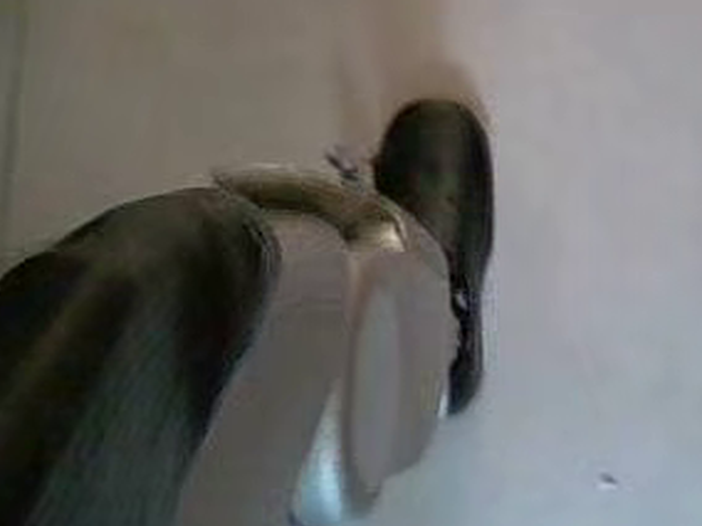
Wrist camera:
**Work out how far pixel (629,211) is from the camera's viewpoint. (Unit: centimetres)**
58.8

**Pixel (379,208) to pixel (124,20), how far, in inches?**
13.2

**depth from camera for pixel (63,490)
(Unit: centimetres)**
6.8

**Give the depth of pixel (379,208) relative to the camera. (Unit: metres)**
0.323

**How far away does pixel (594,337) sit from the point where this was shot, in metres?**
0.611

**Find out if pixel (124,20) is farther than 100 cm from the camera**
no

